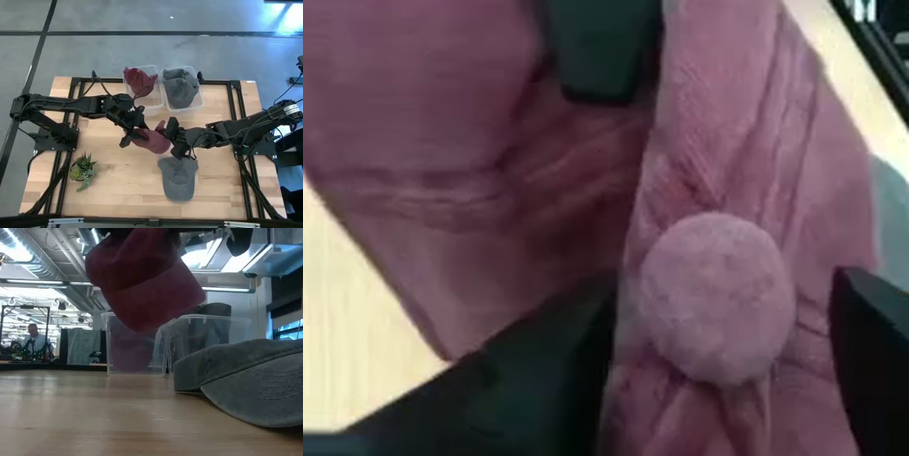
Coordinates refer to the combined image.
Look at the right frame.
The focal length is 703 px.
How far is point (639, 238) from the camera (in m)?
0.099
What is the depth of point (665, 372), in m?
0.092
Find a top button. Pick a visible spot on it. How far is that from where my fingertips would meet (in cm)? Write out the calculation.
Where the fingertips would meet: at (714, 290), depth ≈ 11.0 cm
Top button: at (706, 287), depth ≈ 9.3 cm
Ahead = object depth - fingertip depth = 9.3 - 11.0 = -1.7 cm
Right of the fingertips ≈ -0.3 cm
Down from the fingertips ≈ -0.3 cm
Total distance = sqrt(ahead^2 + right^2 + down^2) = sqrt((-1.7)^2 + (-0.3)^2 + (-0.3)^2) = 1.8 cm
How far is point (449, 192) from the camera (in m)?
0.120
